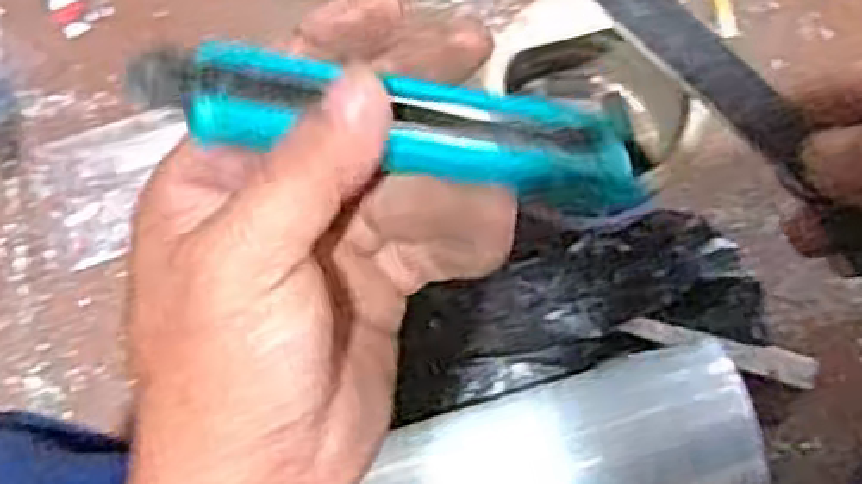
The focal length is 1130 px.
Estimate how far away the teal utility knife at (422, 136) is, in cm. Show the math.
Opposite edges: (127, 75), (642, 172)
Actual size across the view ≈ 15.0 cm
Size in pixels = √((642 − 127)² + (172 − 75)²) = 524 px
Distance = focal length × actual size ÷ size in pixels = 1130 × 15.0 ÷ 524 = 32.3 cm
